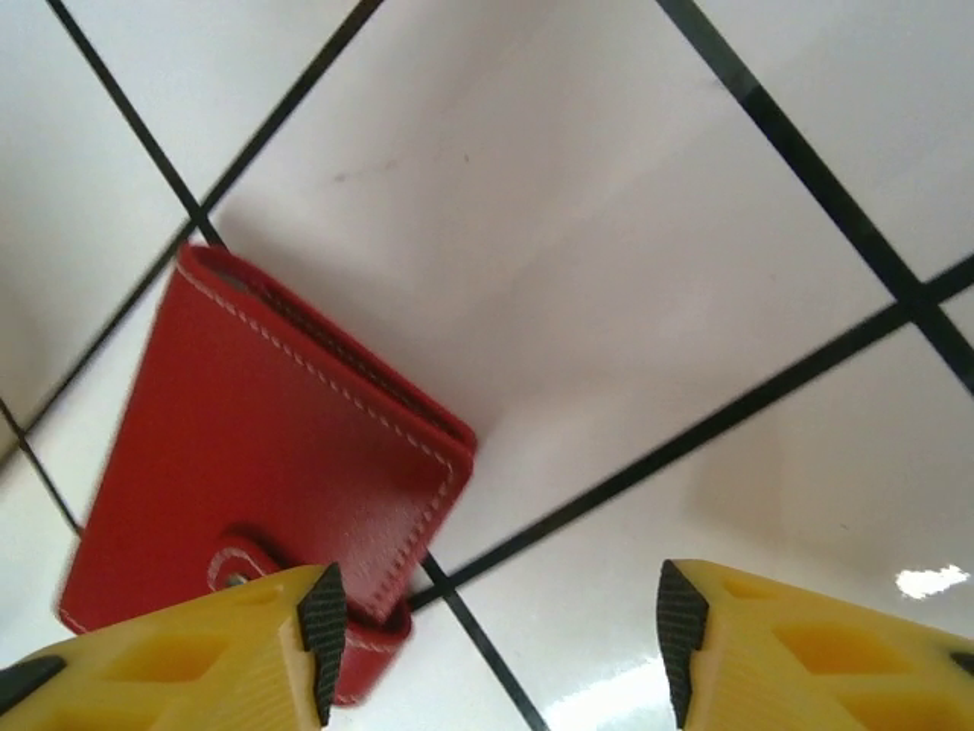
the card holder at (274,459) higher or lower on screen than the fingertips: Higher
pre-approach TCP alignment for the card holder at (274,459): Left: 4 centimetres / up: 0 centimetres
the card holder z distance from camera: 12 centimetres
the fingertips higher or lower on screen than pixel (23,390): Lower
